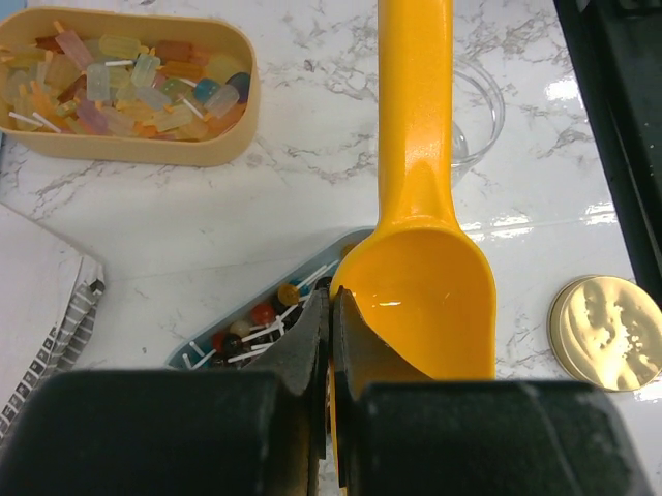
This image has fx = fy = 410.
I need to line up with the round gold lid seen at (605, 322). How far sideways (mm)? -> 196 millimeters to the right
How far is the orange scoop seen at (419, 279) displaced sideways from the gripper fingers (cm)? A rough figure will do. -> 3 centimeters to the right
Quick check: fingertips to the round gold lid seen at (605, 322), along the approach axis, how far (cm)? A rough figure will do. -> approx. 6 centimeters
